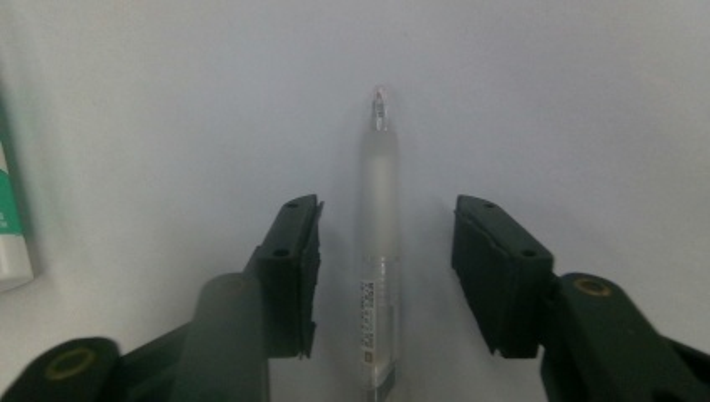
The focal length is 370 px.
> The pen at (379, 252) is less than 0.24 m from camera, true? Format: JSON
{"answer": true}
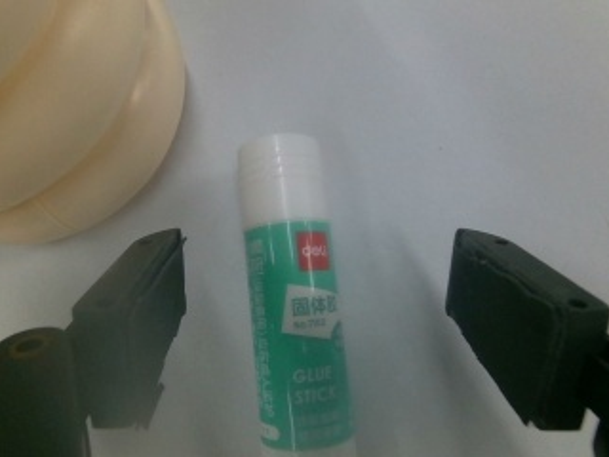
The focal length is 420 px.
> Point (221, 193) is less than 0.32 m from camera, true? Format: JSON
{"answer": true}
